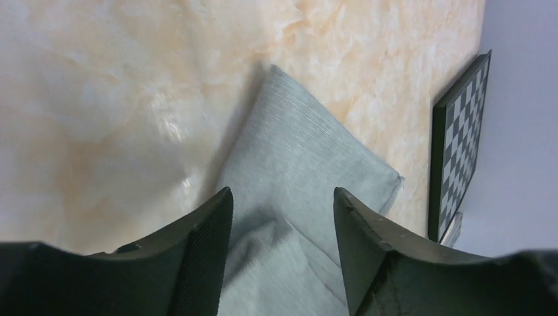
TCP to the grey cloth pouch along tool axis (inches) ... 2
